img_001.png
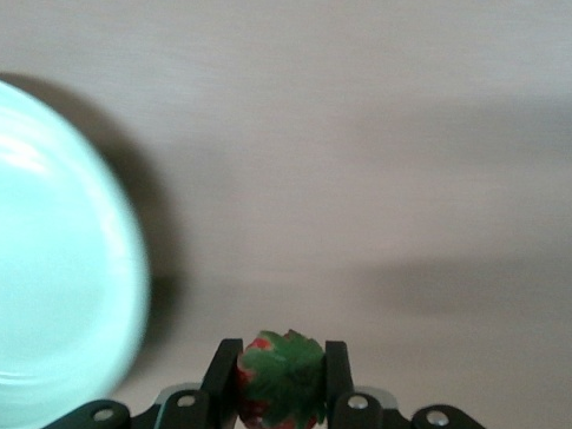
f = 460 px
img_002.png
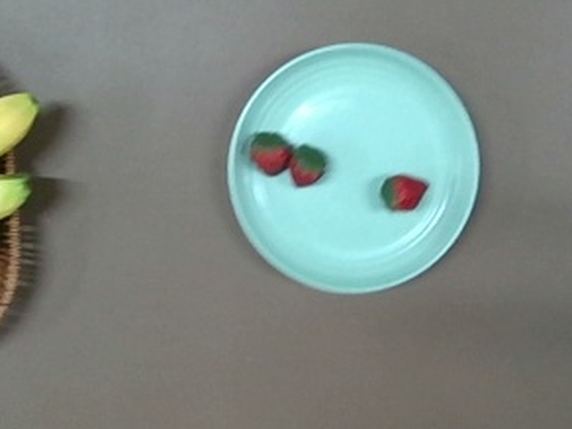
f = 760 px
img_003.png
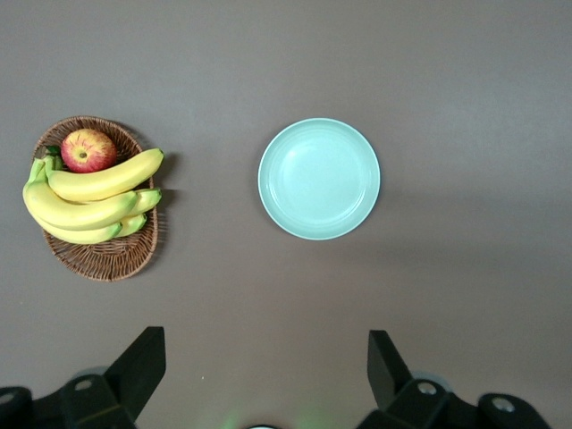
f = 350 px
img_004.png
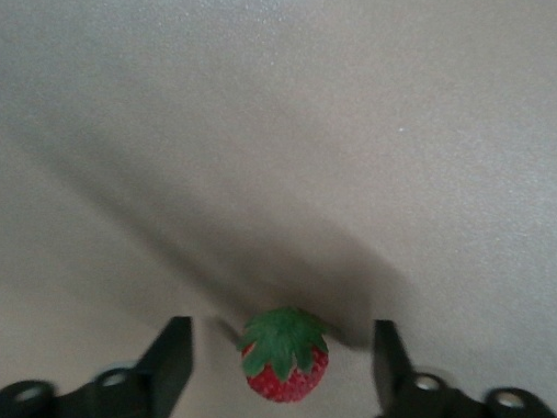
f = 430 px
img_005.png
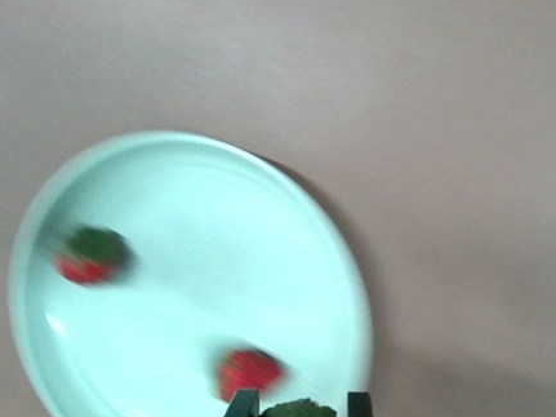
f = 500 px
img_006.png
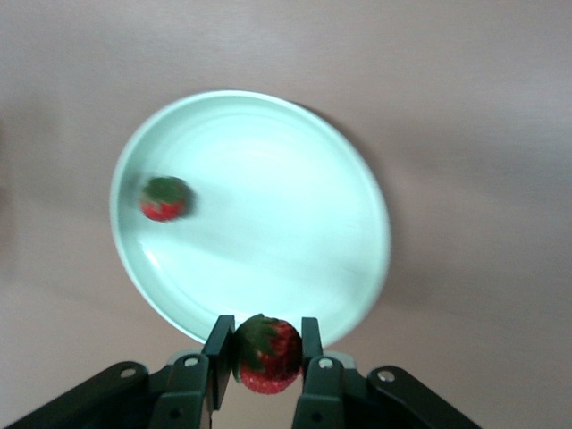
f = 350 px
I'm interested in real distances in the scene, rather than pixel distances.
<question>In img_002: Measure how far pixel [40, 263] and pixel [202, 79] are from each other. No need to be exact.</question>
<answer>Roughly 21 cm</answer>
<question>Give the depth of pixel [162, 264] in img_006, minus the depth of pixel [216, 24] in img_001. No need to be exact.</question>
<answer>6 cm</answer>
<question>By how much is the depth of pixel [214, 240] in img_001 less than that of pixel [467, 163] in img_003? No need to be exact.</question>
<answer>33 cm</answer>
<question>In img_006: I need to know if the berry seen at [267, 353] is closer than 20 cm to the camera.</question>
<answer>Yes</answer>
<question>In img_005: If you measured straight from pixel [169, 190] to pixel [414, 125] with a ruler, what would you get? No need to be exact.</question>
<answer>Roughly 14 cm</answer>
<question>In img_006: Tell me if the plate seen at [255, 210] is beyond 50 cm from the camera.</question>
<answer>No</answer>
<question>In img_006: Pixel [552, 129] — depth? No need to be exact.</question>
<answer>Roughly 21 cm</answer>
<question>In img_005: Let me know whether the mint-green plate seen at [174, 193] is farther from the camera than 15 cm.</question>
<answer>Yes</answer>
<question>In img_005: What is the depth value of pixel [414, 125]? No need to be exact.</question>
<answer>Roughly 25 cm</answer>
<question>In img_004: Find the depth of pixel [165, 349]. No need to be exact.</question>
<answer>Roughly 14 cm</answer>
